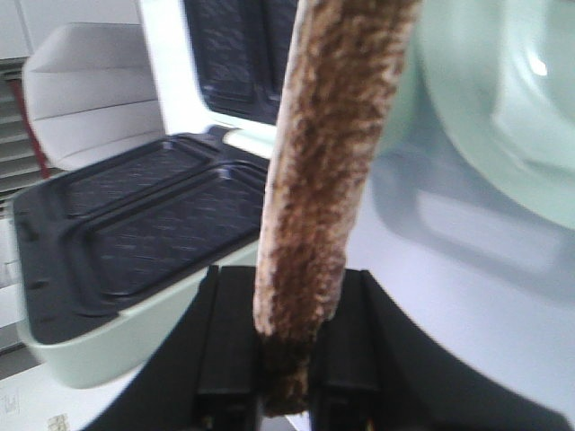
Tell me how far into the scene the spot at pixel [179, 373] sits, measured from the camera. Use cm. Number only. 7.3
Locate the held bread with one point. [329, 162]
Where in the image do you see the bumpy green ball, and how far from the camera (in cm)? Bumpy green ball not visible
